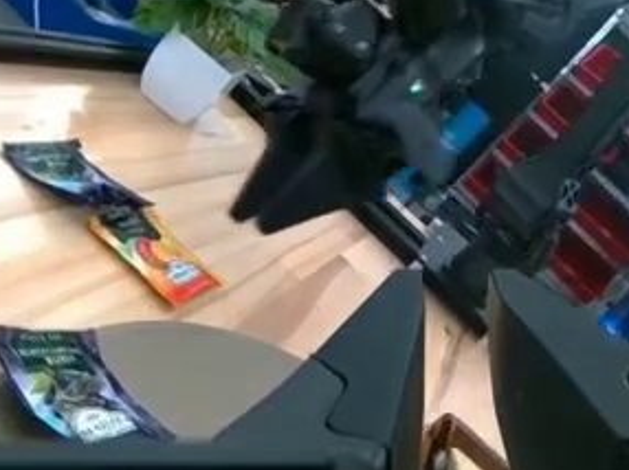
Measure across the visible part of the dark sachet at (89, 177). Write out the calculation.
Real size ≈ 8.2 cm
Endpoints: (20, 143), (144, 205)
Apparent size = √((144 − 20)² + (205 − 143)²) = 139 px
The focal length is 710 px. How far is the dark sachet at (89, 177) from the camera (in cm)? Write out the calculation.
Distance from the camera = focal length × real size ÷ apparent size = 710 × 8.2 ÷ 139 = 41.9 cm
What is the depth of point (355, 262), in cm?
67.4
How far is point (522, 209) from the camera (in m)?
0.72
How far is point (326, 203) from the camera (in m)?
0.44
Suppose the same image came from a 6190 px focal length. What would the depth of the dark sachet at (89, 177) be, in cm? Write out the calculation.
Distance from the camera = focal length × real size ÷ apparent size = 6190 × 8.2 ÷ 139 = 365.2 cm
